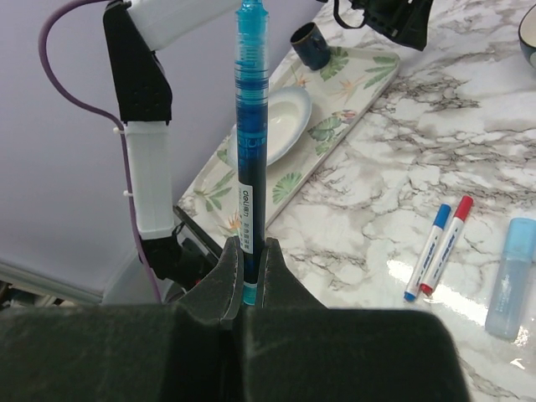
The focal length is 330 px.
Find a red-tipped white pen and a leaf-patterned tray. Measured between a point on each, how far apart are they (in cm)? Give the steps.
Red-tipped white pen: at (450, 234), depth ≈ 36.9 cm
Leaf-patterned tray: at (343, 90), depth ≈ 63.0 cm
Difference across the image ≈ 26.1 cm
Depth difference = 63.0 - 36.9 = 26.1 cm
Straight-line distance = √(difference across the image² + depth difference²) = √(26.1² + 26.1²) = 36.9 cm
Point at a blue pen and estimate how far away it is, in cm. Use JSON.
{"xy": [252, 16], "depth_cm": 8.3}
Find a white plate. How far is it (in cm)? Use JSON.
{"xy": [289, 104], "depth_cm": 66.2}
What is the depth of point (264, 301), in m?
0.079
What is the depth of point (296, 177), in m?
0.588
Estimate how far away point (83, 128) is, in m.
0.700
